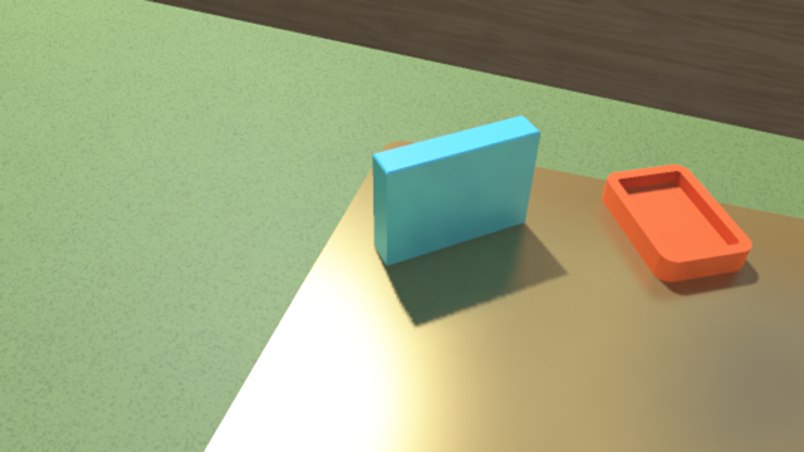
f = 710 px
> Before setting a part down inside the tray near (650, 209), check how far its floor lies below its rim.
Approximately 8 mm
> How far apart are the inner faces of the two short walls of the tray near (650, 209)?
Approximately 60 mm
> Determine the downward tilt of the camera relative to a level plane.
Approximately 42°
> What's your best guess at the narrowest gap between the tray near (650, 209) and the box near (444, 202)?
Approximately 49 mm
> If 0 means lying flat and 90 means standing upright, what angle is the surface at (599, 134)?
Approximately 0°
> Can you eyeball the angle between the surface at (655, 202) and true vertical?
Approximately 90°
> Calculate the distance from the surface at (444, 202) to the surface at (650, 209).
Approximately 119 mm
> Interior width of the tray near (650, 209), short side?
Approximately 38 mm
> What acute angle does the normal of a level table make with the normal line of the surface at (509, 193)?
Approximately 90°
